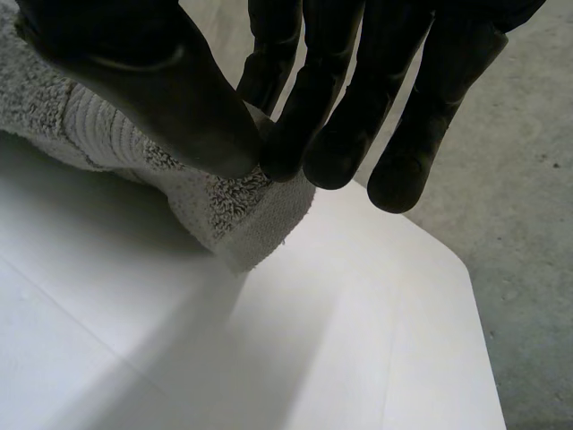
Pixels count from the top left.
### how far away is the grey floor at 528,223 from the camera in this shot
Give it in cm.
The depth is 58.7 centimetres.

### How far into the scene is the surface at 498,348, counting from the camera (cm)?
Its depth is about 67.2 centimetres.

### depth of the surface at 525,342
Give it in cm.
The depth is 65.1 centimetres.

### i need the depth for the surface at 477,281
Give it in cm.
The surface at 477,281 sits about 64.7 centimetres away.

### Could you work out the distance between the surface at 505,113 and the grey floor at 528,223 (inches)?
About 7.5 inches apart.

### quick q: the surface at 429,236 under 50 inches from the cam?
Yep.

